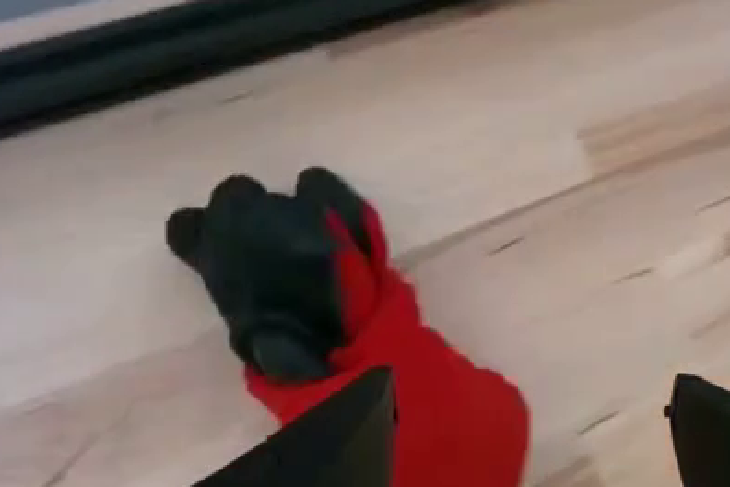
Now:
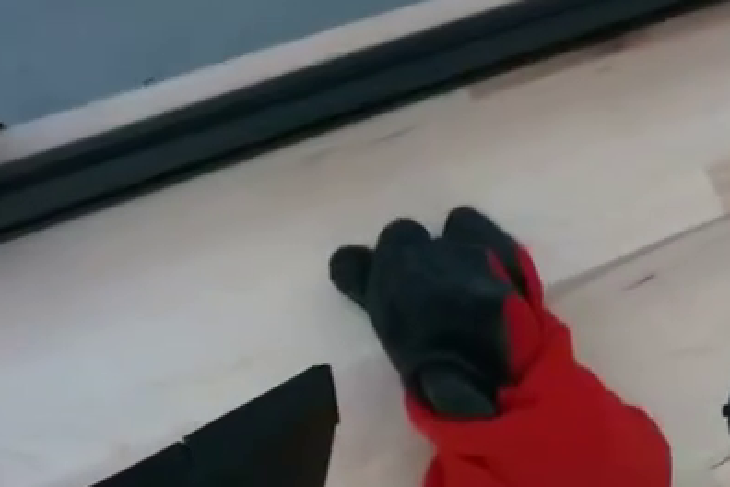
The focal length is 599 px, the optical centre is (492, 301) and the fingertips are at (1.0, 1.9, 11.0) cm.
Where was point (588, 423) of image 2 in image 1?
[435, 386]
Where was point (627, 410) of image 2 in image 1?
[480, 373]
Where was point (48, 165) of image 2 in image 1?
out of view
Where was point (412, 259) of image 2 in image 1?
[244, 217]
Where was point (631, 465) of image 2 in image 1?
[485, 430]
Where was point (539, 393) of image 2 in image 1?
[373, 354]
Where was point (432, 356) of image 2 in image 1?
[261, 318]
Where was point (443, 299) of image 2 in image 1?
[267, 254]
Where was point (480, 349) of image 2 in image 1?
[314, 311]
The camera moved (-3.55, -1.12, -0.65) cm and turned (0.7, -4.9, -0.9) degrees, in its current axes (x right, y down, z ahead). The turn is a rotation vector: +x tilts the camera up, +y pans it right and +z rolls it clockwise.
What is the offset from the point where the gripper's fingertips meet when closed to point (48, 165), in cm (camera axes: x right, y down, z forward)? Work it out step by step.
Match in image 1: out of view, so can't triangulate
Depth by eye ≈ 22.5 cm
Right of the camera ≈ -16.9 cm
Down from the camera ≈ -5.2 cm
Offset = (right, down, depth) - fingertips = (-16.9, -5.2, 22.5) - (1.0, 1.9, 11.0) = (-17.9, -7.1, 11.5) cm
Would closing now pinch that exact spot? no
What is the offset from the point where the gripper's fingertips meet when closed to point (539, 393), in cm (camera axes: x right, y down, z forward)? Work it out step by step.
Match in image 1: (373, 354)
Lens distortion: small
Without the rotation = (373, 354) rotated by (-0.7, 4.9, 0.9) degrees = (425, 359)
Disparity in x = 425 - 539 = -114 px
Pixels from centre = 425 - 492 = -67 px
Depth = (focal length × move right - pixels from centre × move ahead) / disparity = (599 × (-3.55) - (-67) × (-0.65)) / (-114) = (-2126.45 - 43.55) / (-114) = -2170 / (-114) = 19.0 cm
Right of the camera = (x - centre x) × depth / focal length = (539 - 492) × 19.0 / 599 = 1.5 cm
Down from the camera = (y - centre y) × depth / focal length = (393 - 301) × 19.0 / 599 = 2.9 cm
Offset = (right, down, depth) - fingertips = (1.5, 2.9, 19.0) - (1.0, 1.9, 11.0) = (0.5, 1.0, 8.0) cm
Would closing now pinch that exact spot? no
